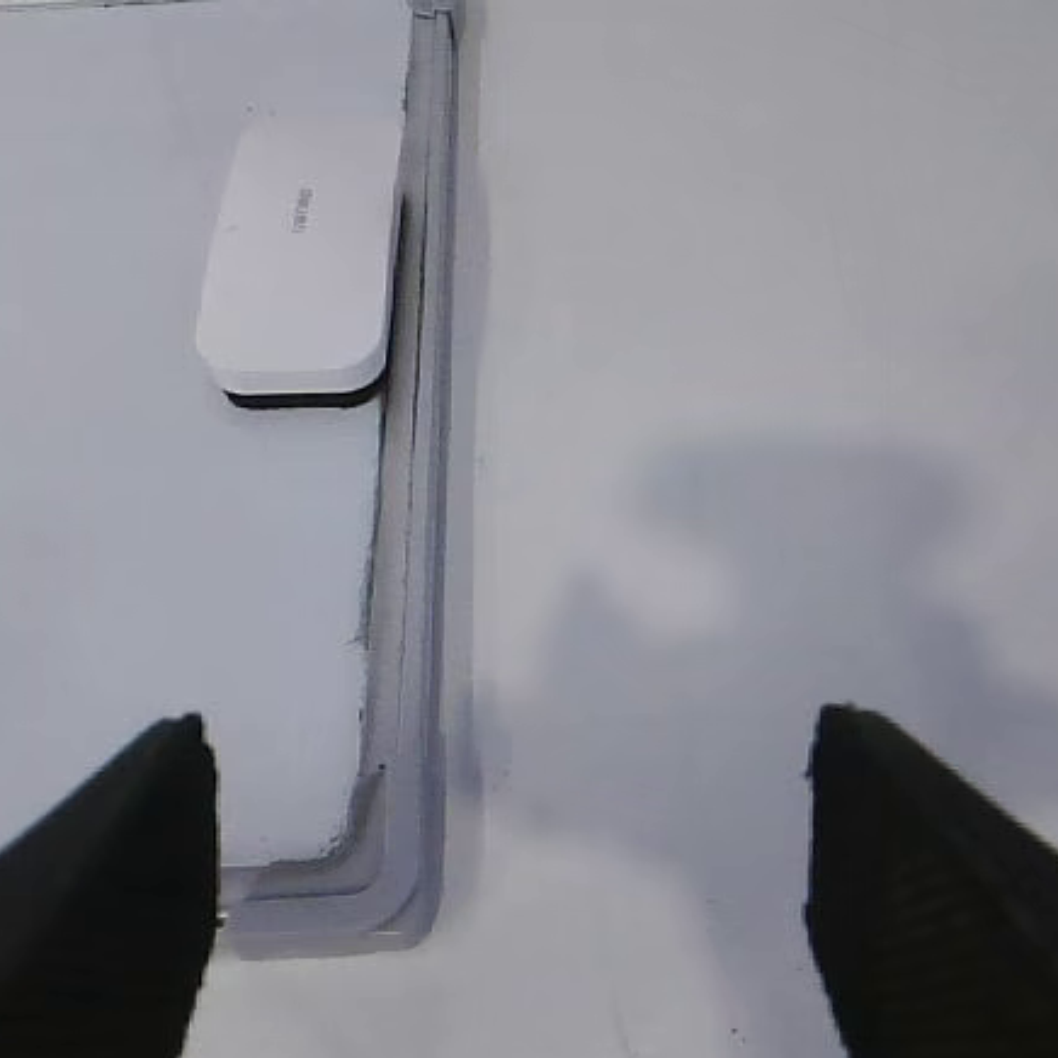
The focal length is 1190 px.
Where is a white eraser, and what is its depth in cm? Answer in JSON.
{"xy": [299, 272], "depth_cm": 39.8}
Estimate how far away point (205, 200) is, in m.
0.470
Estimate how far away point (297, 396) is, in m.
0.398
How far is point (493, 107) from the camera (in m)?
0.502
